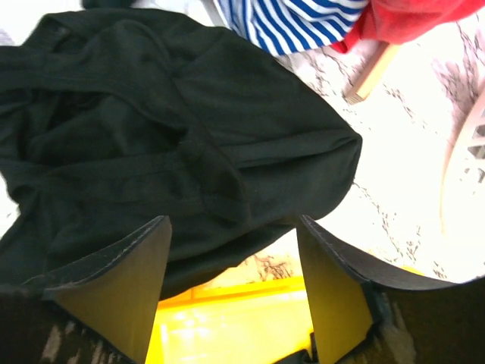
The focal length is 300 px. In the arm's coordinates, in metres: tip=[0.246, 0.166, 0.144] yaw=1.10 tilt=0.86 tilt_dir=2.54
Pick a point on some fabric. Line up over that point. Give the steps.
Fabric: at (283, 26)
Going straight down, the gripper lands at: (222, 209)
Error right in the image: about 0.054 m
Error up in the image: about 0.144 m
Image right, in the arm's axes = (cos(yaw), sin(yaw)) = (cos(1.10), sin(1.10)) = (0.454, 0.891)
Image up, in the arm's axes = (-sin(yaw), cos(yaw)) = (-0.891, 0.454)
Move = error right * image right + error up * image up = 0.054 * (0.454, 0.891) + 0.144 * (-0.891, 0.454) = (-0.104, 0.113) m
New position = tip + move = (0.246, 0.166) + (-0.104, 0.113) = (0.142, 0.279) m
Length of the move = sqrt((-0.104)^2 + 0.113^2) = 0.154 m
Lined up to begin with (within 0.02 m)? 0.154 >= 0.02, so no
